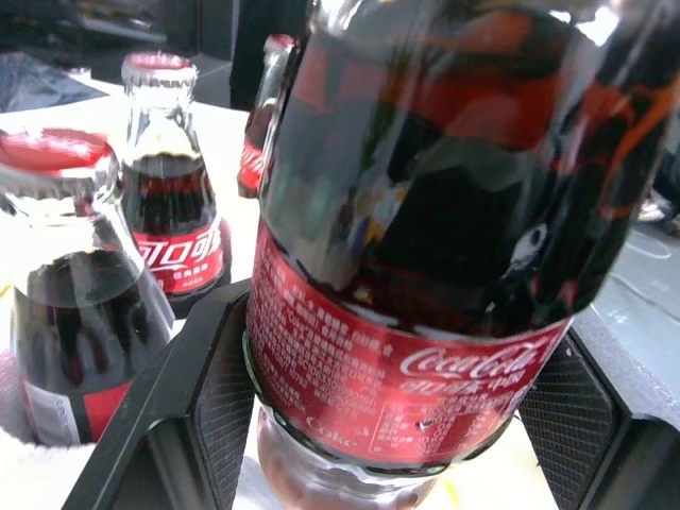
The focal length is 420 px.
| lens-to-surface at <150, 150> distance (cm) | 19.0 |
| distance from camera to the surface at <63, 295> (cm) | 12.3 |
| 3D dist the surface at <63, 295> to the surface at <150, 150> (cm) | 9.0 |
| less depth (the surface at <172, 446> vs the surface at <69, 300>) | surface at <172, 446> |
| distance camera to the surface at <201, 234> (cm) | 21.0 |
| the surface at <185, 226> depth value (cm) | 20.3 |
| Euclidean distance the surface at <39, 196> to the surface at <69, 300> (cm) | 3.5 |
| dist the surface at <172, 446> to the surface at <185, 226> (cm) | 15.8 |
